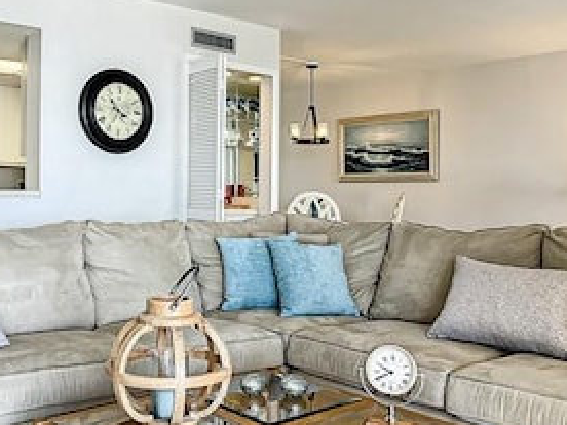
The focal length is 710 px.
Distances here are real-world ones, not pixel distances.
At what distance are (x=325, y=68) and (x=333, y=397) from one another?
5.43m

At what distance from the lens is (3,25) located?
393 cm

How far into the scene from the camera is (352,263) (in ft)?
12.4

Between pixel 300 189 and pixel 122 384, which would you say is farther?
pixel 300 189

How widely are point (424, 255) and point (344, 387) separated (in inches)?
34.0

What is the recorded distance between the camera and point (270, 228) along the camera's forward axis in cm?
412

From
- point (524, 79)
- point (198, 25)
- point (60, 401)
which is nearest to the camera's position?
point (60, 401)

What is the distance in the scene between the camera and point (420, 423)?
2.17 meters

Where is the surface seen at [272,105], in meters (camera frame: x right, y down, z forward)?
(-0.09, -0.80, 5.19)

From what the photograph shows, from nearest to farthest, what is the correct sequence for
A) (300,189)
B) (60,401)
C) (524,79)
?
(60,401) → (524,79) → (300,189)

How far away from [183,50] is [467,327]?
2.78 m

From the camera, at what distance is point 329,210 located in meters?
6.22

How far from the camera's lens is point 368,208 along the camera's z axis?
26.7 feet

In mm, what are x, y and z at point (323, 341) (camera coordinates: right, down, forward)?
(161, 551, 3150)

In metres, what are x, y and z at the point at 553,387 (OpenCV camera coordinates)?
(0.87, 0.56, 2.47)

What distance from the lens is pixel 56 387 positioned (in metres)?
2.49

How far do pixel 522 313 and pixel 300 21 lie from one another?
9.91 ft

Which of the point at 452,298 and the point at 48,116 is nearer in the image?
the point at 452,298

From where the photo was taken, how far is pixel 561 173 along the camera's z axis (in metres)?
6.54

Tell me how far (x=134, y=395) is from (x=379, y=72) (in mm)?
6065

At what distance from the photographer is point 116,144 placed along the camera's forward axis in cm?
439

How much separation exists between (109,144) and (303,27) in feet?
6.18
